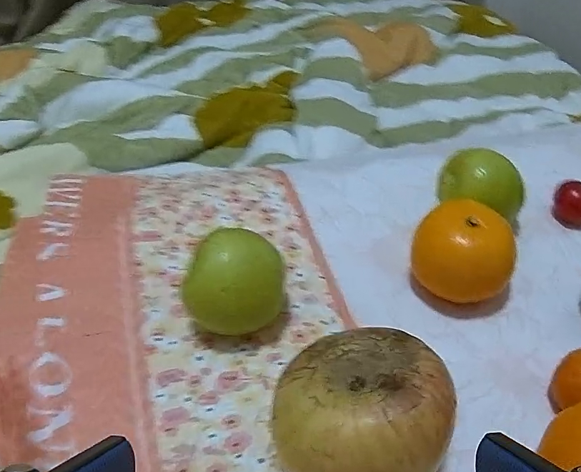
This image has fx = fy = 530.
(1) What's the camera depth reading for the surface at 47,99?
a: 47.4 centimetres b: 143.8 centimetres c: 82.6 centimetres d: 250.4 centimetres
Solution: c
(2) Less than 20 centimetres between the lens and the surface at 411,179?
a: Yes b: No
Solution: b
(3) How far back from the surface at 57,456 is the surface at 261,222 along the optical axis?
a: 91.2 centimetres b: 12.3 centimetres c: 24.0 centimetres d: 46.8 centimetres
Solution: b
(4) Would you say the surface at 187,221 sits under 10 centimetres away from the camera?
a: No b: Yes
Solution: a
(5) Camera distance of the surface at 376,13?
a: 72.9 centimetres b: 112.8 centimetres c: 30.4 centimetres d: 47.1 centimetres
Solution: b
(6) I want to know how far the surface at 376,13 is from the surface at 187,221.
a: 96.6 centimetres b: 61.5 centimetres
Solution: a
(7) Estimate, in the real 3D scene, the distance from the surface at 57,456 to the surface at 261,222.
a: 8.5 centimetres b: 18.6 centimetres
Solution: b
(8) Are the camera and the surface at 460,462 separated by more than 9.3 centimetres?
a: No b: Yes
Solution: b
